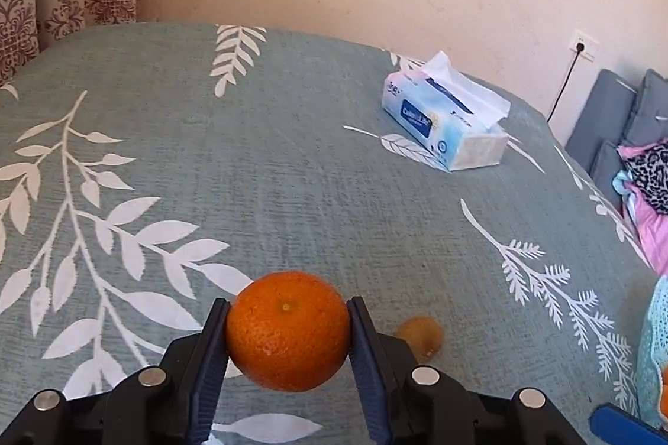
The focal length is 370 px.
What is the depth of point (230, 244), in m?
0.22
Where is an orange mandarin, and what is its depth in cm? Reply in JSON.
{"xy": [289, 331], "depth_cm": 9.7}
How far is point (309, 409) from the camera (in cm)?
15.7
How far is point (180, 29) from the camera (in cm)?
42.1
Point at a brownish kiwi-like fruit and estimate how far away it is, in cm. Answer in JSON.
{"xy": [420, 334], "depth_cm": 17.3}
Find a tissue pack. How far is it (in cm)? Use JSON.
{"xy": [445, 119], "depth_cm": 31.3}
